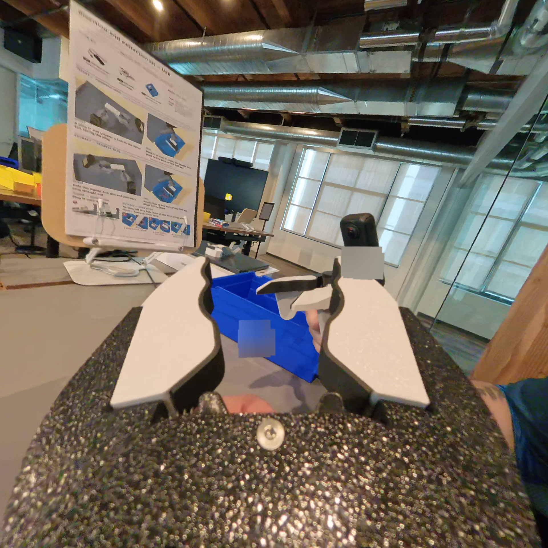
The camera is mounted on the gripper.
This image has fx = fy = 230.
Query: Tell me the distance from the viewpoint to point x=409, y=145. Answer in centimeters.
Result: Close to 392.6 cm.
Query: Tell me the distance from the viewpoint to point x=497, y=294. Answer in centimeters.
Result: Close to 401.3 cm.
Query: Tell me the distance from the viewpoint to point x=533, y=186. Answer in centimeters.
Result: Close to 370.5 cm.
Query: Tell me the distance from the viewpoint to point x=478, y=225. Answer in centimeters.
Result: Close to 401.4 cm.
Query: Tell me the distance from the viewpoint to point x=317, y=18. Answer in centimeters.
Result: Close to 277.3 cm.
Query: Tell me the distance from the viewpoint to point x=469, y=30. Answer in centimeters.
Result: Close to 184.1 cm.
